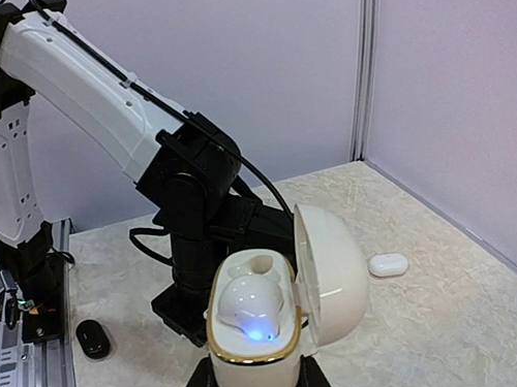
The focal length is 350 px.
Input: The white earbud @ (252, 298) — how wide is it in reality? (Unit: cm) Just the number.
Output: 1.4
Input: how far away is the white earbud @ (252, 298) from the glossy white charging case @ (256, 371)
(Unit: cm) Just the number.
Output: 1.6
